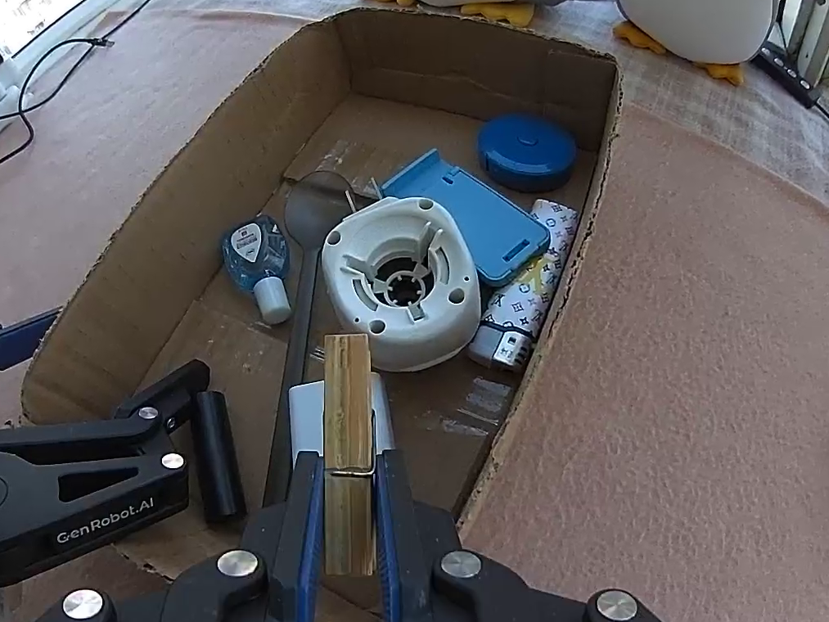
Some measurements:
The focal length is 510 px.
What does the blue bottle at (253, 252) measure across, in centimetres? Leave out the unit.

2.6

In three-dimensional space, how far apart are the blue disc at (525, 152) and the blue bottle at (253, 252), in centimetres? Leave out the unit.

13.7

Could you estimate how far the cardboard box at (367, 89) is from the camera, in centimetres? Leave out the unit.

28.1

Looking at this photo, what's the depth of the blue bottle at (253, 252), in centimetres? Leave out the unit.

22.6

